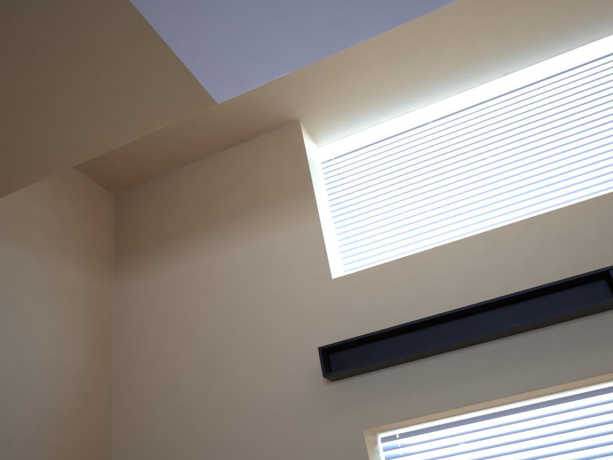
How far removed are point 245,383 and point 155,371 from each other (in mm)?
868

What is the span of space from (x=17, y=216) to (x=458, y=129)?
370 centimetres

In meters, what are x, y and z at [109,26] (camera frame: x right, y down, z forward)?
(-0.90, -0.99, 2.41)

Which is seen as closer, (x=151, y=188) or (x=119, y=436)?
(x=119, y=436)

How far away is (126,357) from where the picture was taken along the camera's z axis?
4.60 meters

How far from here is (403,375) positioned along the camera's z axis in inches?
144

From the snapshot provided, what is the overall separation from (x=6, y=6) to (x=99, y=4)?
0.38 metres

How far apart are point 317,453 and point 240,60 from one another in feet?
8.58

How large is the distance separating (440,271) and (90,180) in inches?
135

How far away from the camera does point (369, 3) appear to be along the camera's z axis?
2.54 m

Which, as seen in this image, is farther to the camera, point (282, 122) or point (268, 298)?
point (282, 122)

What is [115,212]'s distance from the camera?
17.5 ft

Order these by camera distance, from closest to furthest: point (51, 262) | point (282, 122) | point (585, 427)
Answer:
point (585, 427), point (51, 262), point (282, 122)

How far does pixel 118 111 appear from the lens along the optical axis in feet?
9.47

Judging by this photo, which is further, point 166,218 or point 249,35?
point 166,218

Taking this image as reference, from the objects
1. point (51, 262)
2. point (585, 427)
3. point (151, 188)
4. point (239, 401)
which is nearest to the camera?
point (585, 427)

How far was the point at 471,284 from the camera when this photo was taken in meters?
3.73

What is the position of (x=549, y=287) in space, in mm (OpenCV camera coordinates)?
(1535, 273, 3356)

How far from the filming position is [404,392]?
143 inches

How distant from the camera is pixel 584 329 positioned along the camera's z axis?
3361 mm

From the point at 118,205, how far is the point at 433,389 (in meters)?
3.56

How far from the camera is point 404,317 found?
3.82m

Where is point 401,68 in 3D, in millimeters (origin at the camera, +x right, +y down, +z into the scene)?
(814, -1495, 4526)
